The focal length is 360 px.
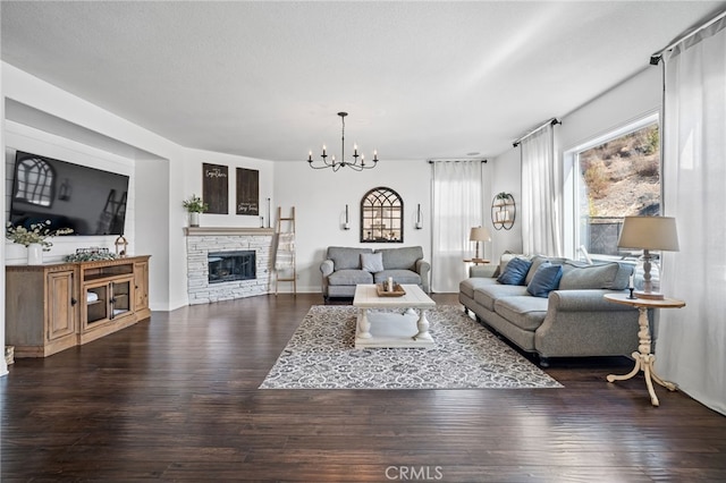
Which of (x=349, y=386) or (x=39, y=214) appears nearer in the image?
(x=349, y=386)

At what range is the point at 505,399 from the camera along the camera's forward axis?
2512 millimetres

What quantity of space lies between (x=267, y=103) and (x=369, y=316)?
2818mm

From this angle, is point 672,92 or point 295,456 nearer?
point 295,456

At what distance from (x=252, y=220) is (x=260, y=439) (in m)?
5.42

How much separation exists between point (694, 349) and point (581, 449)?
1.44 meters

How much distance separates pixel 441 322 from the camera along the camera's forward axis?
4664 millimetres

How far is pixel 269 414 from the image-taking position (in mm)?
2314

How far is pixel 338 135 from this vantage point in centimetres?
528

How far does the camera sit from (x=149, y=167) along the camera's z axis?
18.2 ft

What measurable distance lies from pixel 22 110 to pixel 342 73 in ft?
9.93

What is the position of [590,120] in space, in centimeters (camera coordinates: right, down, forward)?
(258, -137, 408)

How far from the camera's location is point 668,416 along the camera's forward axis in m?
2.29

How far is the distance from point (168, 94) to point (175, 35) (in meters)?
1.27

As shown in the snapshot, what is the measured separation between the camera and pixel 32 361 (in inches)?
132

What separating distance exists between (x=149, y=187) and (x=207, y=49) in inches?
139

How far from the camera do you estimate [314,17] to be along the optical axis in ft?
7.89

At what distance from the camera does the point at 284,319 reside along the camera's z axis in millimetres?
4922

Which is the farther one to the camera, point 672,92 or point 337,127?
point 337,127

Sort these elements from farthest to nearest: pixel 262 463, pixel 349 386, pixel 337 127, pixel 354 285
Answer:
pixel 354 285 → pixel 337 127 → pixel 349 386 → pixel 262 463

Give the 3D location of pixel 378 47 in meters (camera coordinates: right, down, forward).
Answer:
(0.12, -1.49, 2.76)

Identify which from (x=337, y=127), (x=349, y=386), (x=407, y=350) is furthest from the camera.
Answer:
(x=337, y=127)

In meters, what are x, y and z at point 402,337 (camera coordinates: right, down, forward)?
(0.40, 0.99, 3.72)
